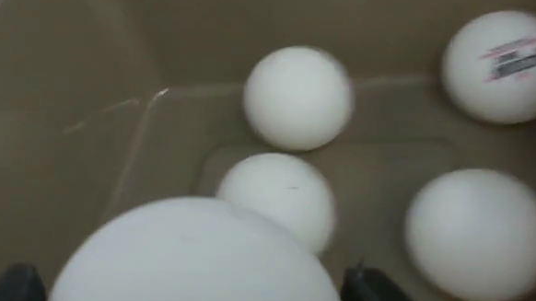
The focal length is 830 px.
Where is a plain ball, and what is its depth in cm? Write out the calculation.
Position in the image: (297, 98)
Opposite edges: (243, 98), (353, 98)
Size in the image = 353 - 243 = 110 px
True size ≈ 4.3 cm
Distance from the camera = focal length * true size / size in the image = 830 * 4.3 / 110 = 32.4 cm
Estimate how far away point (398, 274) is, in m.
0.286
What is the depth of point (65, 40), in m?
0.327
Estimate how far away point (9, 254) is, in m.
0.283
